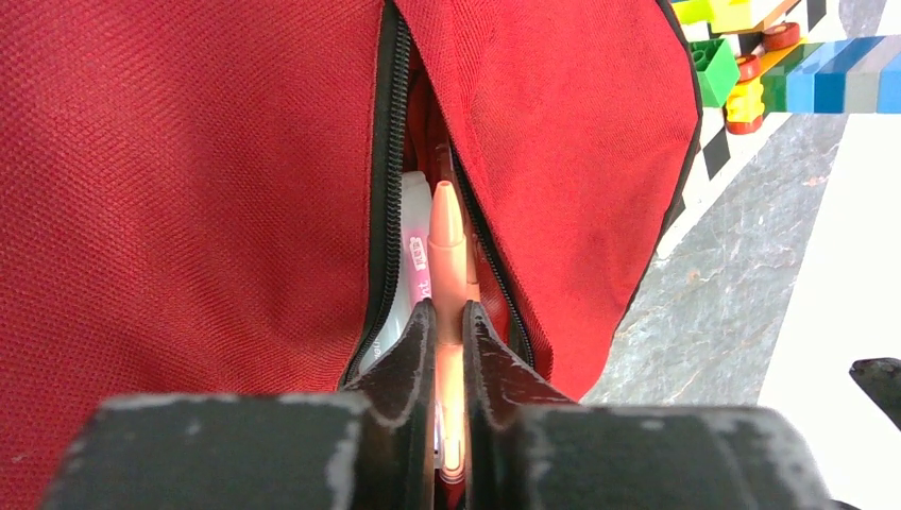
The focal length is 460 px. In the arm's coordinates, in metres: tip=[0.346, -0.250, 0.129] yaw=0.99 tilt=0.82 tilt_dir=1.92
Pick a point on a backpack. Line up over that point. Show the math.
Backpack: pixel (217, 128)
Where the gripper would land: (452, 313)
Gap right in the image ≈ -0.062 m
Gap up in the image ≈ 0.058 m
Image right, in the arm's axes = (cos(yaw), sin(yaw)) = (cos(0.99), sin(0.99)) = (0.549, 0.836)
Image up, in the arm's axes = (-sin(yaw), cos(yaw)) = (-0.836, 0.549)
Move = gap right × image right + gap up × image up = -0.062 × (0.549, 0.836) + 0.058 × (-0.836, 0.549) = (-0.083, -0.020) m
New position = tip + move = (0.346, -0.250) + (-0.083, -0.020) = (0.263, -0.270) m
Distance to move = √((-0.083)² + (-0.020)²) = 0.085 m
Lined up already (within 0.02 m)? 0.085 ≥ 0.02, so no
